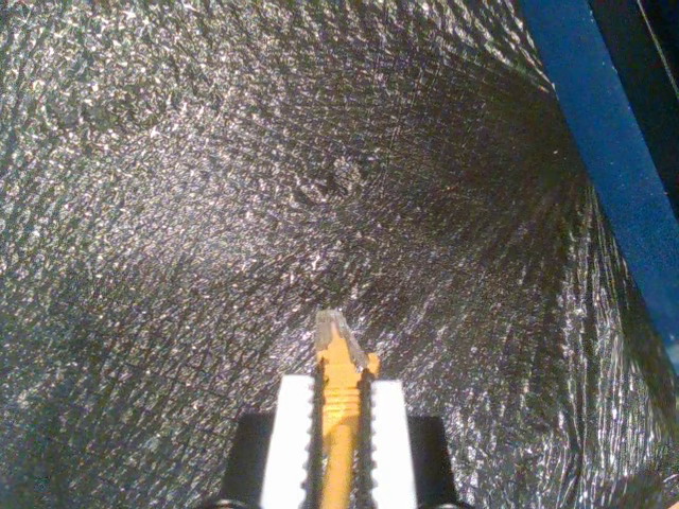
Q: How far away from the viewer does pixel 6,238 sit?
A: 327 mm
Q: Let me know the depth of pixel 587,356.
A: 369 mm
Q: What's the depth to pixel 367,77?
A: 380 mm
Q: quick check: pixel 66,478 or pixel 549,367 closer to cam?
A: pixel 66,478
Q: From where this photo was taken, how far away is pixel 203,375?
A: 335 mm
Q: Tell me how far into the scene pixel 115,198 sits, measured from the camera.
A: 340 mm
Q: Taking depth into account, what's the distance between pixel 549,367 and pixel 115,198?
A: 254 mm
